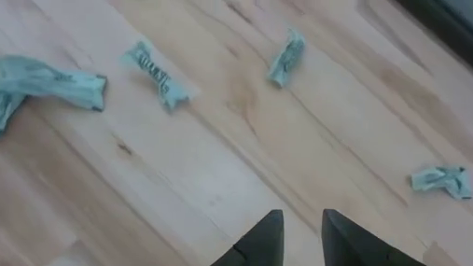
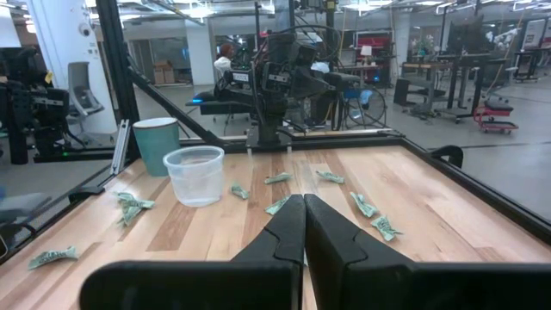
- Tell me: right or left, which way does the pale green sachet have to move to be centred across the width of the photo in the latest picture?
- Right
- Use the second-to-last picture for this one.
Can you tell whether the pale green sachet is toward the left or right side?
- Left
